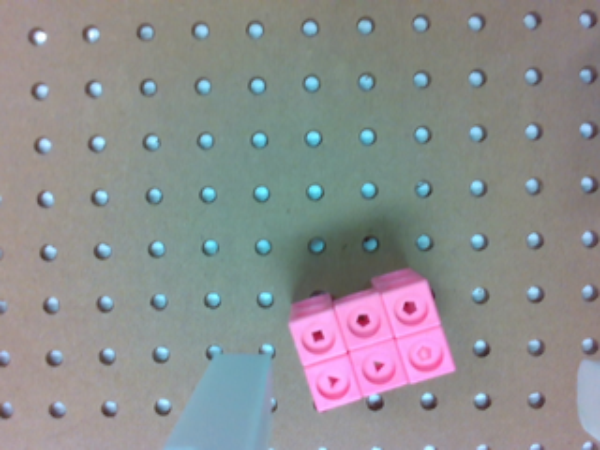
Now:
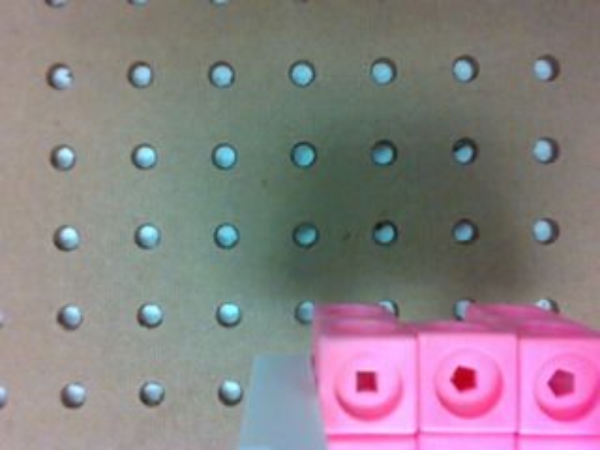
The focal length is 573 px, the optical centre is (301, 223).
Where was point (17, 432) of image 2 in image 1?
[124, 379]
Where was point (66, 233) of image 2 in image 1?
[156, 245]
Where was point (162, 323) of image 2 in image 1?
[220, 305]
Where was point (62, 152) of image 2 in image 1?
[153, 192]
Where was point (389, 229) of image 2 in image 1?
[373, 241]
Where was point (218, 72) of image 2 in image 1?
[257, 137]
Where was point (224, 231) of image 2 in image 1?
[261, 243]
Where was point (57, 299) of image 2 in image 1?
[150, 290]
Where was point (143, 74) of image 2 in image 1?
[207, 139]
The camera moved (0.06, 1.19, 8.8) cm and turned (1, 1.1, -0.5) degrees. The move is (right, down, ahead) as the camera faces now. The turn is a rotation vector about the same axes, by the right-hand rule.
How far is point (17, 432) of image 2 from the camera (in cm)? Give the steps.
Same point in image 1: (124, 379)
Lens distortion: small
Corrected for the turn = (124, 379) rotated by (-1, -1.1, 0.5) degrees = (110, 389)
Parallax in x = 110 - 17 = 93 px
Pixels from centre = 110 - 301 = -191 px
Depth = (focal length * move right - pixels from centre * move ahead) / parallax = (573 * 0.06 - (-191) * 8.8) / 93 = (34.38 - (-1680.8)) / 93 = 1715.18 / 93 = 18.4 cm
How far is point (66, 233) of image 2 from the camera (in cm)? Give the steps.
Same point in image 1: (156, 245)
Lens distortion: small
Corrected for the turn = (156, 245) rotated by (-1, -1.1, 0.5) degrees = (144, 254)
Parallax in x = 144 - 66 = 78 px
Pixels from centre = 144 - 301 = -157 px
Depth = (focal length * move right - pixels from centre * move ahead) / parallax = (573 * 0.06 - (-157) * 8.8) / 78 = (34.38 - (-1381.6)) / 78 = 1415.98 / 78 = 18.2 cm
